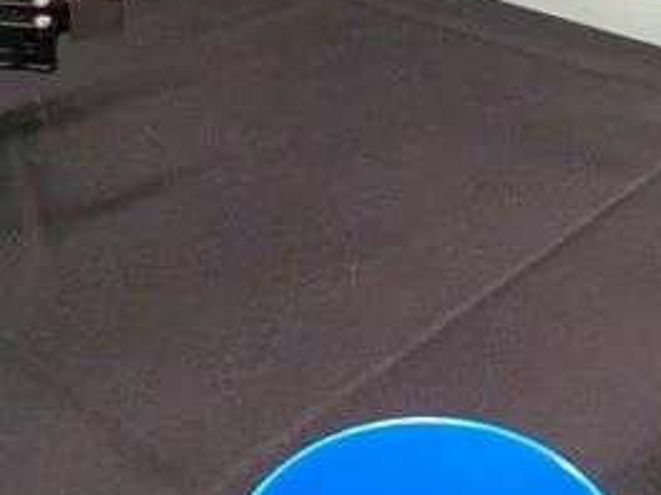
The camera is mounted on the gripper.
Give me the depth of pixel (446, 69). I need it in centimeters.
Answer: About 50.0 cm.
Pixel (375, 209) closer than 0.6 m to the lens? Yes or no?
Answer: Yes.
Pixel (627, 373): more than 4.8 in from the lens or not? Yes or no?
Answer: Yes.
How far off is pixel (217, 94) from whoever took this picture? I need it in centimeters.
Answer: About 49.5 cm.
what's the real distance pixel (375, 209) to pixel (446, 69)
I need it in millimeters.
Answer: About 136 mm.
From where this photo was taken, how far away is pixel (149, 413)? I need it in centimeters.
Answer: About 30.5 cm.
